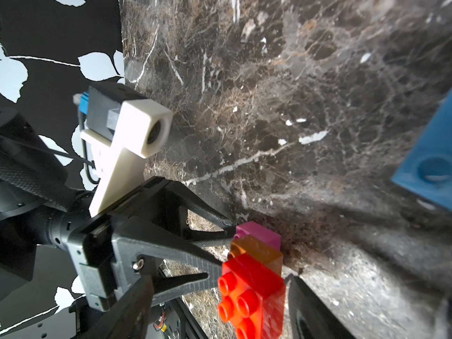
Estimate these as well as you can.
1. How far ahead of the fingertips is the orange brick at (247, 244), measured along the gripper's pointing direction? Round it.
~3 cm
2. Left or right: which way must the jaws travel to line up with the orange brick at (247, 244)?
right
